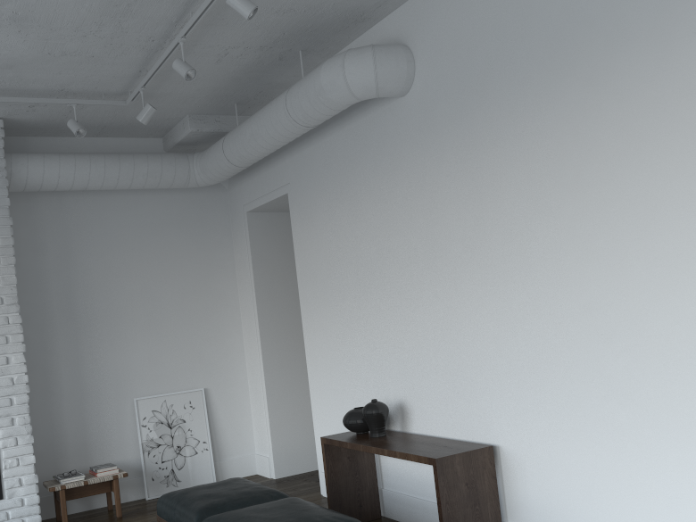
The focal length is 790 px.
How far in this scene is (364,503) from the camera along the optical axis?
5.30 metres

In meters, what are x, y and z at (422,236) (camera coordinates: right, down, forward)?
(0.45, -0.14, 4.78)

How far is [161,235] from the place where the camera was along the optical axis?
730cm

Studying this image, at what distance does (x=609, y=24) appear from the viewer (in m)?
3.42

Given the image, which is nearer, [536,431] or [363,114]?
[536,431]

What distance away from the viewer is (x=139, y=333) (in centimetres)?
710

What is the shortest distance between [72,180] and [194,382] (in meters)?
2.10

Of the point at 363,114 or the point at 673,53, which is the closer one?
the point at 673,53

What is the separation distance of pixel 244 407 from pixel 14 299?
2.36m

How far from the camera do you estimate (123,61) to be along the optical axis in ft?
17.3

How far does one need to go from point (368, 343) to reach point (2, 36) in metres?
2.94

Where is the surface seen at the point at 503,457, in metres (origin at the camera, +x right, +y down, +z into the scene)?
(0.84, 1.06, 4.23)

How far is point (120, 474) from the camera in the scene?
6375 mm

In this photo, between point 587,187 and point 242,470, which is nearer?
point 587,187

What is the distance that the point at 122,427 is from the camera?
22.8ft

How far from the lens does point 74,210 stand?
6962 mm

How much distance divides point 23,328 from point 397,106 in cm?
380

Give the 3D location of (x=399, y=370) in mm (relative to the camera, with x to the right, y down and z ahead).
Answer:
(333, 713, 5112)

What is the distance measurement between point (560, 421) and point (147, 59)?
3481 mm

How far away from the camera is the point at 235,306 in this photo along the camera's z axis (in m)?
7.55

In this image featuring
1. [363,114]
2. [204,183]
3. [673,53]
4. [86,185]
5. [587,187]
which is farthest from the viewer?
[204,183]

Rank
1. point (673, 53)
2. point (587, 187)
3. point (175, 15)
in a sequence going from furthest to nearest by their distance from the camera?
point (175, 15) > point (587, 187) > point (673, 53)

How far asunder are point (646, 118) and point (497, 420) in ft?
5.94
